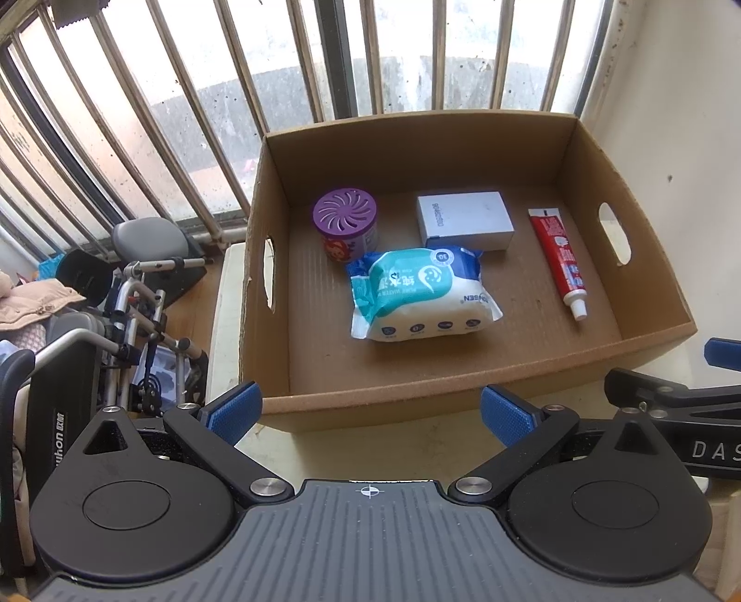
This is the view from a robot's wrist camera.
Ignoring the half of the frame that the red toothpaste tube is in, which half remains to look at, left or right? Left.
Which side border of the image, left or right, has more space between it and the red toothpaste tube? Left.
